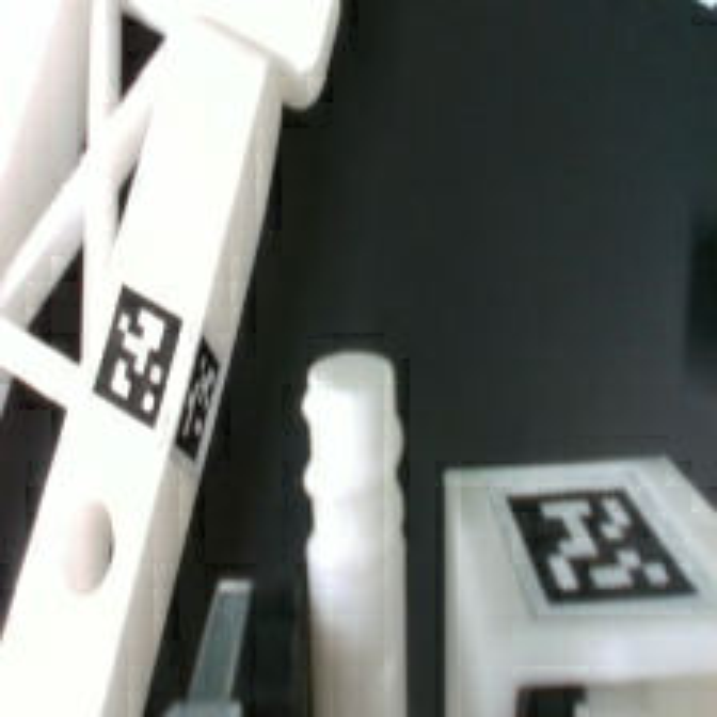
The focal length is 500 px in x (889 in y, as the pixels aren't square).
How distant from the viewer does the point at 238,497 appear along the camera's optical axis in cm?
17.3

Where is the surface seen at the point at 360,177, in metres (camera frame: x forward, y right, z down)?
(0.192, -0.001, -0.038)

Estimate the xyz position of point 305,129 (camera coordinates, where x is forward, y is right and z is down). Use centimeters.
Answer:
(19.5, -2.2, -4.9)

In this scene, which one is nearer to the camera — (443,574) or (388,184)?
(443,574)

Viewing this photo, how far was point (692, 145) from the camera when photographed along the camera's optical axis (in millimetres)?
196

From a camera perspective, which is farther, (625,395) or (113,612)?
(625,395)

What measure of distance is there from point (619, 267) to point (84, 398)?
18.2 cm

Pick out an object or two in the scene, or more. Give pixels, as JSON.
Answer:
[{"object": "tagged slab", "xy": [596, 545]}]

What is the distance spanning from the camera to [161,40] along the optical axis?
197 millimetres

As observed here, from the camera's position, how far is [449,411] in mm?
178

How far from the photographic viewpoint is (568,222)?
190 mm

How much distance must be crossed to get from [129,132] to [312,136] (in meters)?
0.064

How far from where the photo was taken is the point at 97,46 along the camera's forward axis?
0.587ft

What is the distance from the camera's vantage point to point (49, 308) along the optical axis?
181mm

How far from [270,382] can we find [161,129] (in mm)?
58

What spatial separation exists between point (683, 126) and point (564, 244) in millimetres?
57

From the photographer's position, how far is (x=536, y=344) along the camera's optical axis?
182mm

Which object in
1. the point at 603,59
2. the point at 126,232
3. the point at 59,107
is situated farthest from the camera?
the point at 603,59
